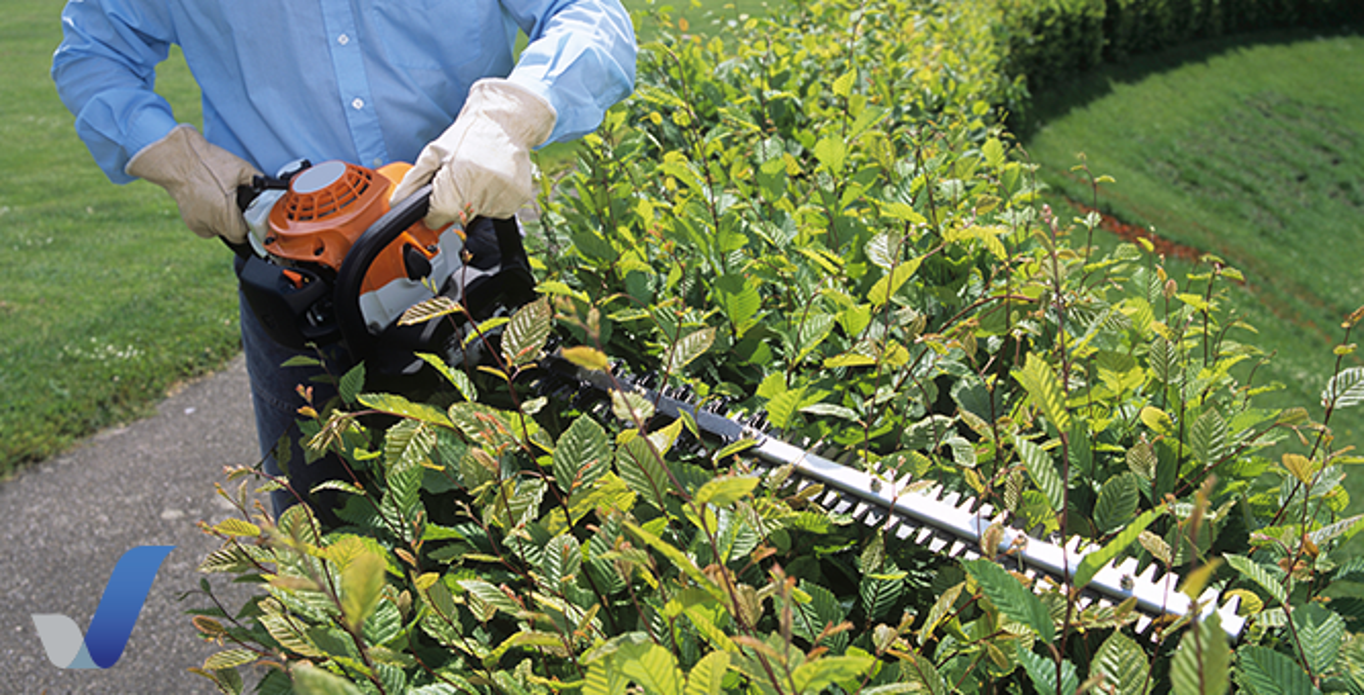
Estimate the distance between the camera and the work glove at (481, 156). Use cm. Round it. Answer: 105 cm
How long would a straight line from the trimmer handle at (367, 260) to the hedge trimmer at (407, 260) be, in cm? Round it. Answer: 5 cm
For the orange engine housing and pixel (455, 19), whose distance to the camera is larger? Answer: pixel (455, 19)
